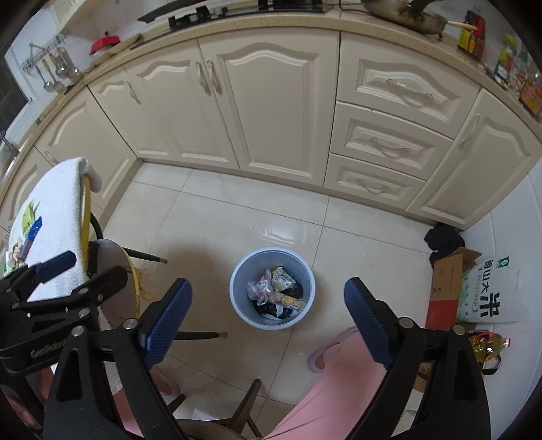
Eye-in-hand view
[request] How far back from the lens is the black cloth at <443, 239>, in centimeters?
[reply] 72 cm, roughly.
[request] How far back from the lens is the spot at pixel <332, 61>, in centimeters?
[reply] 39 cm, roughly.
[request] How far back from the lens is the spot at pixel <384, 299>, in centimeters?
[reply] 73 cm, roughly.
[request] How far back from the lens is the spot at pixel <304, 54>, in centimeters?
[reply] 39 cm, roughly.
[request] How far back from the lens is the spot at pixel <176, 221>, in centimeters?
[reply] 101 cm, roughly.
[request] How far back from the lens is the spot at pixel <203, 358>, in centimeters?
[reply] 70 cm, roughly.
